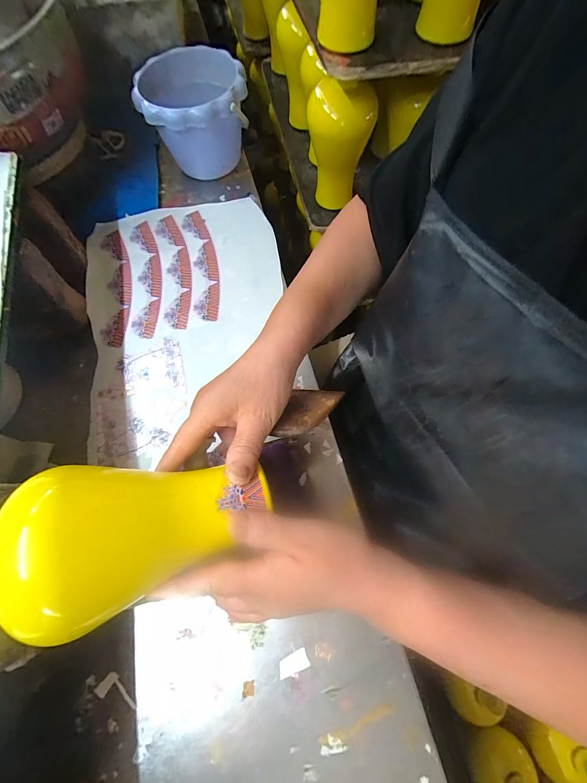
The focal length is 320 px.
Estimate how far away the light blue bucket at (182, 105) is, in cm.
48.9
